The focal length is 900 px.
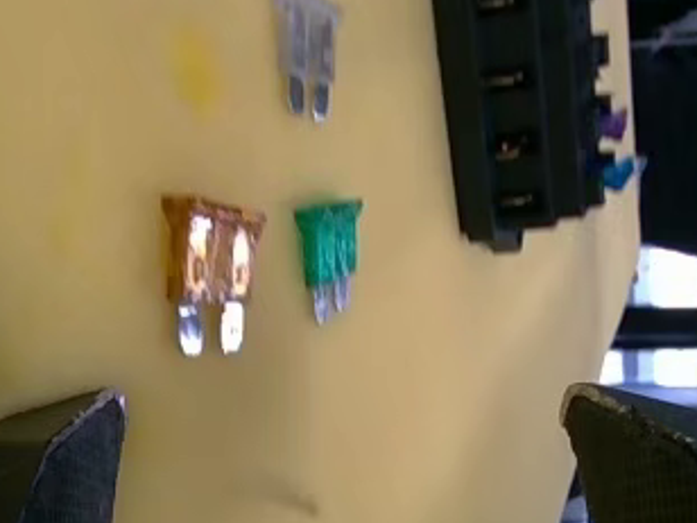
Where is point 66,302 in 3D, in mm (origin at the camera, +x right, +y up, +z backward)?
(-29, -4, -88)

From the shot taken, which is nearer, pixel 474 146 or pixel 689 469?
pixel 689 469

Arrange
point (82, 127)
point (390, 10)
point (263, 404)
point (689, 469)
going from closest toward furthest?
point (689, 469) < point (82, 127) < point (263, 404) < point (390, 10)

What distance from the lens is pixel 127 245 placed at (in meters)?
0.10

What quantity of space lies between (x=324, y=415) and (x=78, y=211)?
0.06 meters

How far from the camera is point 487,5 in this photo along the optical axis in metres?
0.21

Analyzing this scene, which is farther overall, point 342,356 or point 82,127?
point 342,356

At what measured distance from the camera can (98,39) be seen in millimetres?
97

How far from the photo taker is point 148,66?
10.5cm

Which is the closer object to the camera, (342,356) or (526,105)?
(342,356)

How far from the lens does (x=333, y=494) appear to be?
0.465ft

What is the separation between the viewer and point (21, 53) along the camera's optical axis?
0.09 metres

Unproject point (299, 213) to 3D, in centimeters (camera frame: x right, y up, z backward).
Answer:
(-0.8, 0.7, -13.9)

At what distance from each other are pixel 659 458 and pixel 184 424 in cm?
5.4

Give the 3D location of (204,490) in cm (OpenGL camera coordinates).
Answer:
(-1.8, -2.8, -10.7)

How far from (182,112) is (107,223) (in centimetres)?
2.1

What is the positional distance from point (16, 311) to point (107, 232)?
0.02 meters

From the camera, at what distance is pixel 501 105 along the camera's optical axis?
0.22 meters

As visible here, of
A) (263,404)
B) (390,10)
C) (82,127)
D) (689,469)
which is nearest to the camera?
(689,469)

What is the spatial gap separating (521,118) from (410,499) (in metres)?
0.10

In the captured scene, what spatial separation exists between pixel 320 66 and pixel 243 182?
3.4cm

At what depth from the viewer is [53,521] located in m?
0.06

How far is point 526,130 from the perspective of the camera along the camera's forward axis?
0.22 metres
